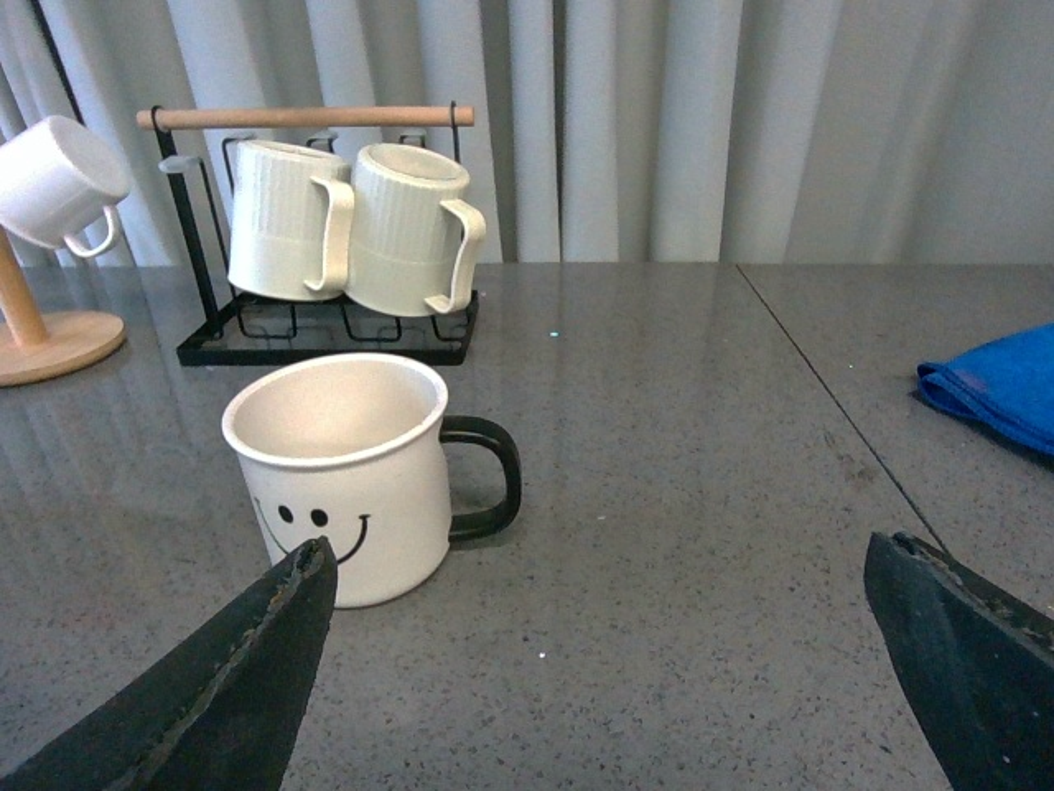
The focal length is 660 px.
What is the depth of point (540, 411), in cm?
44.2
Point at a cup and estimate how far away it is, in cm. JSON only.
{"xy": [338, 435], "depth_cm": 33.5}
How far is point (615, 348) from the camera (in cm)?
52.5
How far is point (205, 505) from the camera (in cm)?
36.0
